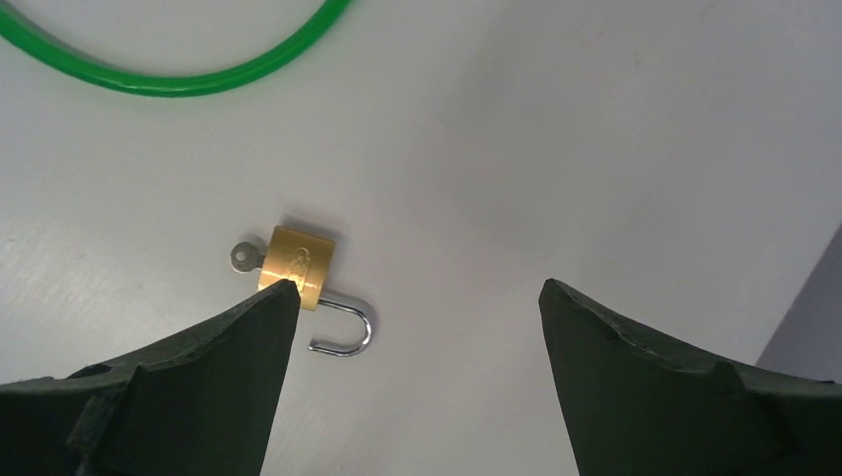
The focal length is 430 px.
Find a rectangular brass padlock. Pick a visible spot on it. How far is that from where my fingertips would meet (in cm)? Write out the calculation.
Where the fingertips would meet: at (419, 286), depth ≈ 14.9 cm
Rectangular brass padlock: at (299, 253), depth ≈ 27.0 cm
Forward = object depth - fingertip depth = 27.0 - 14.9 = 12.1 cm
Right of the fingertips ≈ -7.7 cm
Down from the fingertips ≈ -0.7 cm
Total distance = √(forward² + right² + down²) = √(12.1² + (-7.7)² + (-0.7)²) = 14.4 cm
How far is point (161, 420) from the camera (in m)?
0.070
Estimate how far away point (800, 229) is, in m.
0.375
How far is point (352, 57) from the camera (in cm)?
28.5
